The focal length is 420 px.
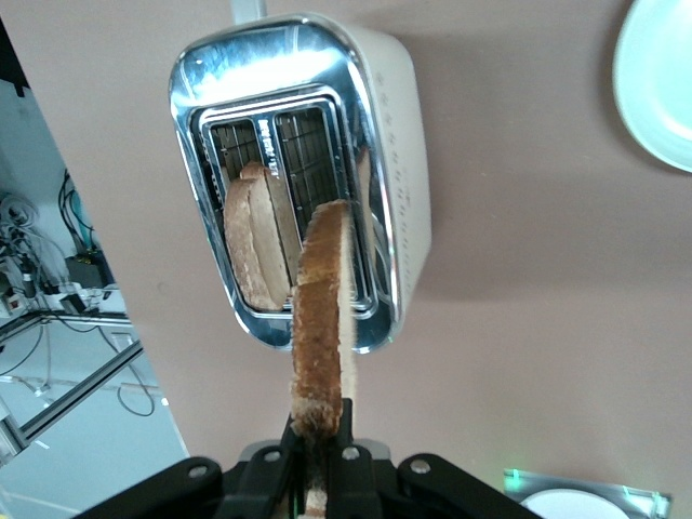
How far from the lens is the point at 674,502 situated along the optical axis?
526mm

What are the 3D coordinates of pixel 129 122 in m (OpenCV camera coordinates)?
(-0.280, -0.180, 0.528)

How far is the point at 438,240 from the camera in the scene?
1.551 ft

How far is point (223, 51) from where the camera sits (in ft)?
0.88

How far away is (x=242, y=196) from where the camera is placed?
0.27 metres

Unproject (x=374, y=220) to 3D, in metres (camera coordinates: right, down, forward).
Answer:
(0.017, -0.030, 0.289)

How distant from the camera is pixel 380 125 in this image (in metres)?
0.27

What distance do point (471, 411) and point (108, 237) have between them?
58.0 cm

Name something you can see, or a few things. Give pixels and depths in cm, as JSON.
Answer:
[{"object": "mint-green plate", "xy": [660, 85], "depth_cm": 34.5}, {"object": "bread slice", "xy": [321, 315], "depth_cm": 13.2}, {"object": "toaster", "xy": [400, 195], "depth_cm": 30.9}]

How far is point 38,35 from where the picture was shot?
51.5cm

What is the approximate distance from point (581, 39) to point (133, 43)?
471 mm

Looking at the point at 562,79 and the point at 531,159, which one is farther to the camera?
the point at 531,159

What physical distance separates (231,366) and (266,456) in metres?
0.58

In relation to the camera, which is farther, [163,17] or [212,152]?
[163,17]

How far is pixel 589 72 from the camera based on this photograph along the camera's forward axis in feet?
1.20

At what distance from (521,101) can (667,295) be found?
0.25m

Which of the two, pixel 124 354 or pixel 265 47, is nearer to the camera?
pixel 265 47

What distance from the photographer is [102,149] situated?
55.9 cm
